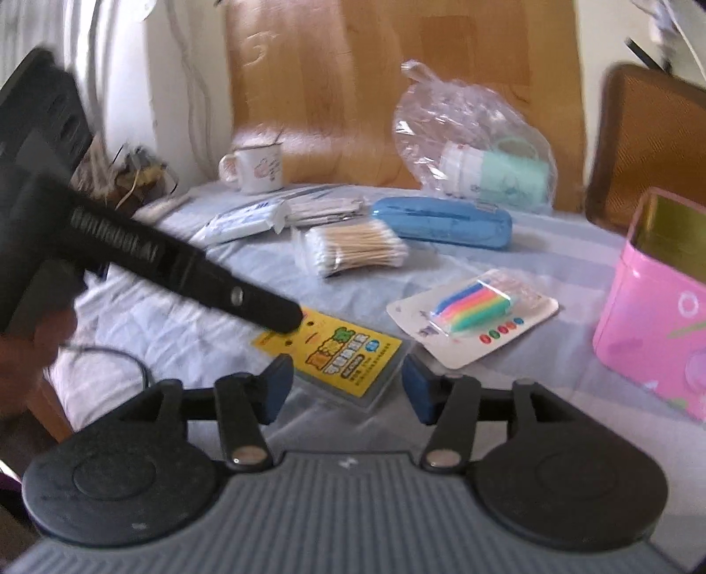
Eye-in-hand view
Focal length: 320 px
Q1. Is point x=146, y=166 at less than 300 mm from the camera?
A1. No

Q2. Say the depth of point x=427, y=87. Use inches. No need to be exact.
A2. Close to 17 in.

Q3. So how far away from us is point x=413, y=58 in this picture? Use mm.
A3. I'd estimate 447 mm.

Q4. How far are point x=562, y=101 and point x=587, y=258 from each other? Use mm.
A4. Around 296 mm, point to point.

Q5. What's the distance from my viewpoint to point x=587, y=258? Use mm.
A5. I'd say 254 mm.

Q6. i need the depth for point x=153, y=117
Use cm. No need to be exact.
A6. The camera is 65 cm from point x=153, y=117.

